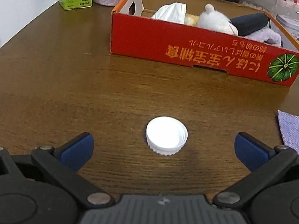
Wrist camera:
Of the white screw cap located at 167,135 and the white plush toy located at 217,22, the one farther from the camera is the white plush toy.
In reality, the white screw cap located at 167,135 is 42 mm wide.
